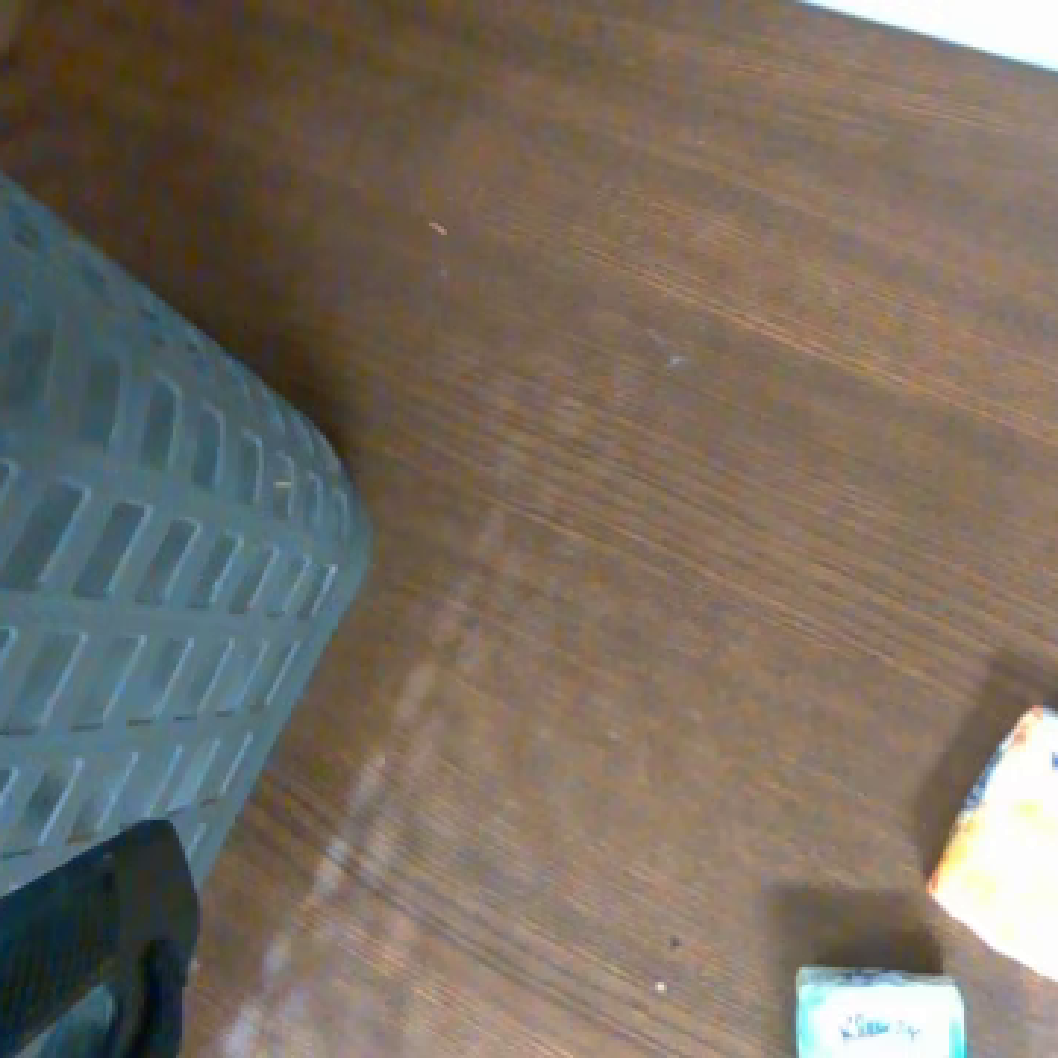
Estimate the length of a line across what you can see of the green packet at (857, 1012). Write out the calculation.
Actual span ≈ 5.4 cm
Opposite edges: (797, 1012), (962, 1012)
Span in pixels = 962 − 797 = 165 px
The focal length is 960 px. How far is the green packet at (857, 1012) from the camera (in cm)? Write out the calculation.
Depth = focal length × actual span ÷ span in pixels = 960 × 5.4 ÷ 165 = 31.4 cm
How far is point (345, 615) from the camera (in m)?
0.400
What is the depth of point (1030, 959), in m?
0.312
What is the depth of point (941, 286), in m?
0.384
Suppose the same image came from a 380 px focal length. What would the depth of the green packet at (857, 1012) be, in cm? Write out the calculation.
Depth = focal length × actual span ÷ span in pixels = 380 × 5.4 ÷ 165 = 12.4 cm
